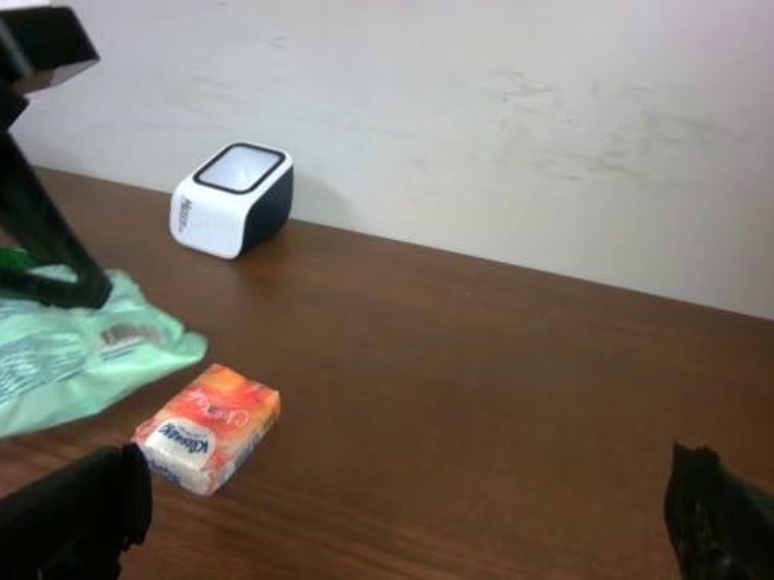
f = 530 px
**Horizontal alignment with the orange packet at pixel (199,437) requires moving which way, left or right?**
left

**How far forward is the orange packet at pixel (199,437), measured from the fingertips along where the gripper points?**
16 centimeters

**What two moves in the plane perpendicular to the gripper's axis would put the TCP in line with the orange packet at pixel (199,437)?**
left 11 centimeters, down 13 centimeters

